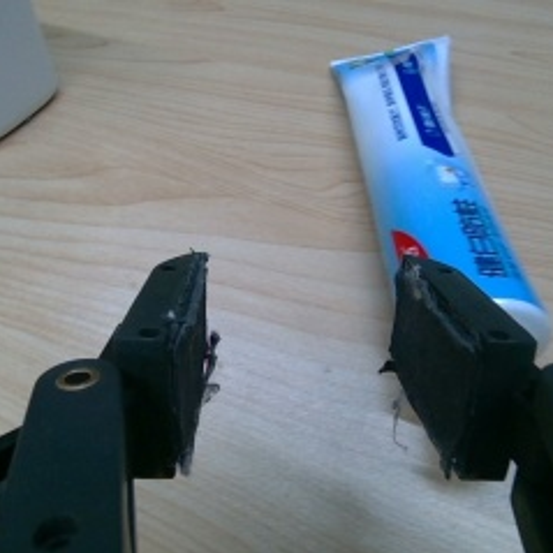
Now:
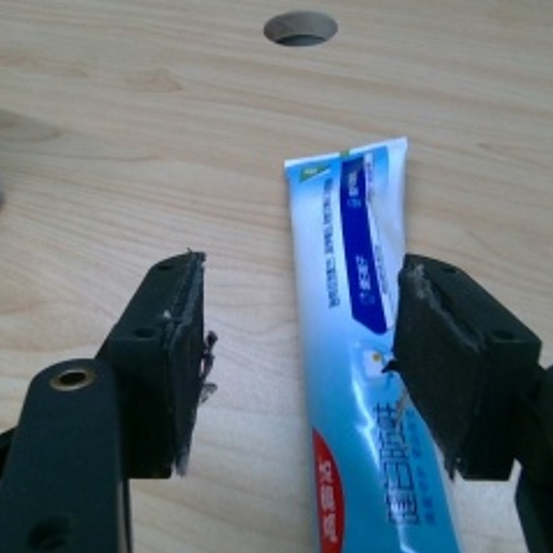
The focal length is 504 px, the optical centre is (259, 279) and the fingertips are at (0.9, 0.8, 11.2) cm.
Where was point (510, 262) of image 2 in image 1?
[550, 139]
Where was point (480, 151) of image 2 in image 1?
[513, 57]
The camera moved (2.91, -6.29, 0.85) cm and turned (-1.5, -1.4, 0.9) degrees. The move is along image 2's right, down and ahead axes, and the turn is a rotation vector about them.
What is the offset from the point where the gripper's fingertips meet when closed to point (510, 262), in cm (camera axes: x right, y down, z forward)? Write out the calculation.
In image 1: (550, 139)
Lens distortion: small
Without the rotation = (550, 139) rotated by (1.5, 1.4, -0.9) degrees = (567, 118)
Parallax in y = 118 - 262 = -144 px
Pixels from centre = 118 - 279 = -161 px
Depth = (focal length × move down - pixels from centre × move ahead) / parallax = (504 × (-6.29) - (-161) × 0.85) / (-144) = (-3170.16 - (-136.85)) / (-144) = -3033.31 / (-144) = 21.1 cm
Right of the camera = (x - centre x) × depth / focal length = (510 - 259) × 21.1 / 504 = 10.5 cm
Down from the camera = (y - centre y) × depth / focal length = (262 - 279) × 21.1 / 504 = -0.7 cm
Offset = (right, down, depth) - fingertips = (10.5, -0.7, 21.1) - (0.9, 0.8, 11.2) = (9.6, -1.5, 9.9) cm
Between the fingers? no
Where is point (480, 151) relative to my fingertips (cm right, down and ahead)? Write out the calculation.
In image 1: (513, 57)
Lens distortion: small
Without the rotation = (513, 57) rotated by (1.5, 1.4, -0.9) degrees = (528, 34)
Parallax in y = 34 - 151 = -117 px
Pixels from centre = 34 - 279 = -245 px
Depth = (focal length × move down - pixels from centre × move ahead) / parallax = (504 × (-6.29) - (-245) × 0.85) / (-117) = (-3170.16 - (-208.25)) / (-117) = -2961.91 / (-117) = 25.3 cm
Right of the camera = (x - centre x) × depth / focal length = (480 - 259) × 25.3 / 504 = 11.1 cm
Down from the camera = (y - centre y) × depth / focal length = (151 - 279) × 25.3 / 504 = -6.4 cm
Offset = (right, down, depth) - fingertips = (11.1, -6.4, 25.3) - (0.9, 0.8, 11.2) = (10.2, -7.2, 14.1) cm
Between the fingers? no
